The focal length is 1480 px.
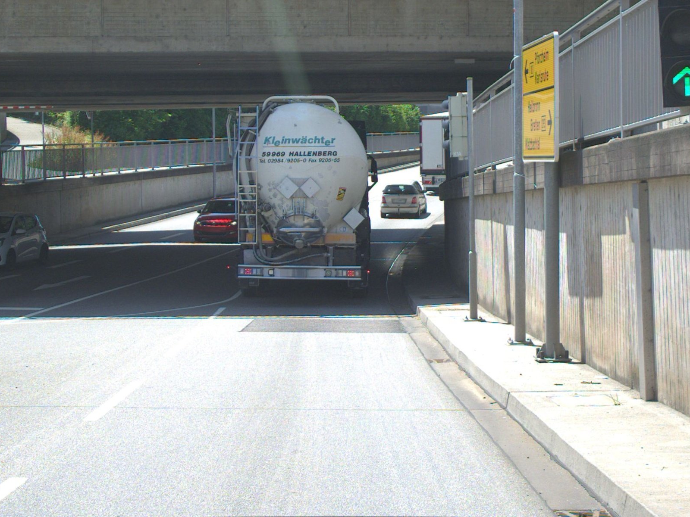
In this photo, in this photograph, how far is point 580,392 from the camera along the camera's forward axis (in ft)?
43.0

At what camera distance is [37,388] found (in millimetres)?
14766

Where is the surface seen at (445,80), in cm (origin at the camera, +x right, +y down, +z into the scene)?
(281, -496, 4134)

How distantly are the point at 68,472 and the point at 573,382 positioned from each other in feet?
18.9

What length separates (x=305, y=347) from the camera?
19354 mm

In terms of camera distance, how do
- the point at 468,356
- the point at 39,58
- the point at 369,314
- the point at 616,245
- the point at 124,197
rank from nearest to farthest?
1. the point at 616,245
2. the point at 468,356
3. the point at 369,314
4. the point at 39,58
5. the point at 124,197

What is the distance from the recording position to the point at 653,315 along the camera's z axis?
1226 cm

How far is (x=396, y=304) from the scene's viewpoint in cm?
2761

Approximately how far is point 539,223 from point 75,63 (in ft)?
52.9

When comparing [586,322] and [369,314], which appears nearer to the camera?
[586,322]

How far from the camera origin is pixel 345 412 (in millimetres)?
12997

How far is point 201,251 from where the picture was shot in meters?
45.2

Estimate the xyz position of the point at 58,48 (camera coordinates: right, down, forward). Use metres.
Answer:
(-5.70, -4.14, 29.27)

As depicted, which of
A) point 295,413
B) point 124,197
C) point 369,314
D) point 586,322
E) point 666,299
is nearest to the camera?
point 666,299

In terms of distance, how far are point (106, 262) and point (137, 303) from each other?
44.1 feet

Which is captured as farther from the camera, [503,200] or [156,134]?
[156,134]

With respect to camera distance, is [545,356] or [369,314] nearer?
[545,356]

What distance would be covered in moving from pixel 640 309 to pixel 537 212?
4673 millimetres

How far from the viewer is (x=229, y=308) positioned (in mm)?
26730

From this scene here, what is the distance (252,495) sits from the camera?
8927mm

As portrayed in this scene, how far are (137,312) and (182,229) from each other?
30.5 metres

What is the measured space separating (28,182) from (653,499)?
149ft

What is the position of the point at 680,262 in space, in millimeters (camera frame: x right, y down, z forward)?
(2559, 28, 11308)
